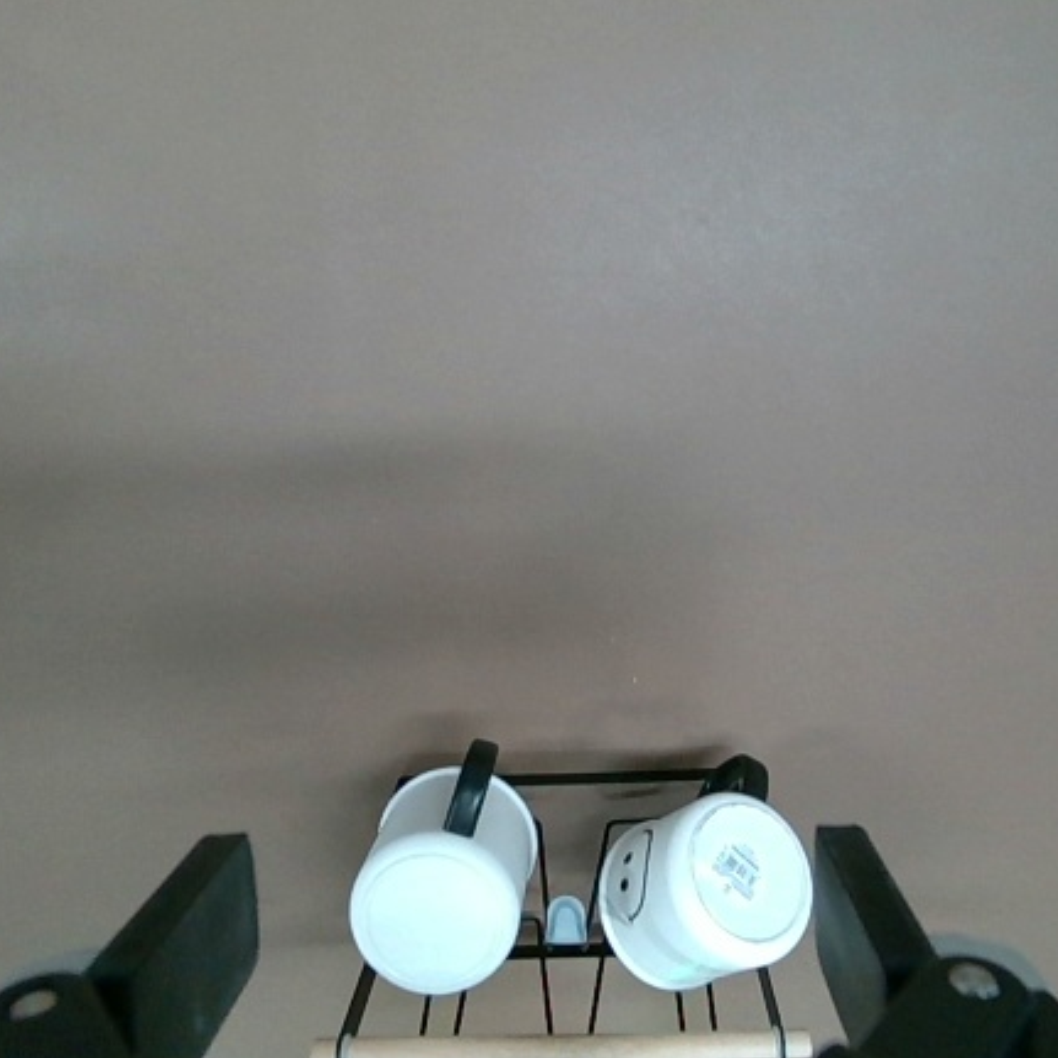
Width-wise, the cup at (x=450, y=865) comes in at 0.08 metres.
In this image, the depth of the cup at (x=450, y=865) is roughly 0.48 metres.
